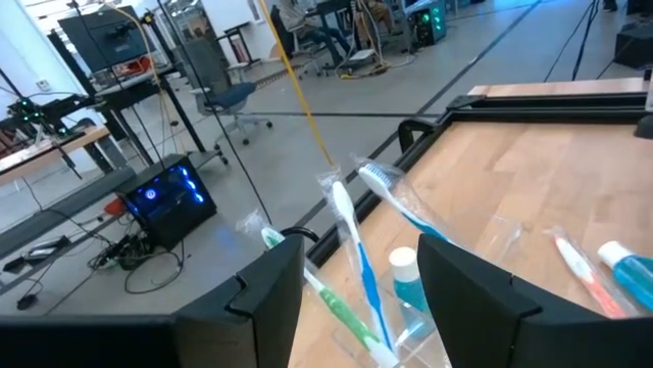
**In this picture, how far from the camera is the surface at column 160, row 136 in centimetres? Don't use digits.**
Three hundred twenty-four centimetres.

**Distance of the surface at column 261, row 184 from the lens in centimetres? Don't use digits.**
Two hundred fifty-nine centimetres.

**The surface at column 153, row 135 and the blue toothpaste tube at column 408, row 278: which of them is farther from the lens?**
The surface at column 153, row 135.

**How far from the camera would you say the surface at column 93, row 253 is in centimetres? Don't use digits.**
Two hundred forty-three centimetres.

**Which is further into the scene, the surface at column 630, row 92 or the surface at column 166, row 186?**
The surface at column 166, row 186.

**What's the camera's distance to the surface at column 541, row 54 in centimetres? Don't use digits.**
Two hundred ninety-nine centimetres.

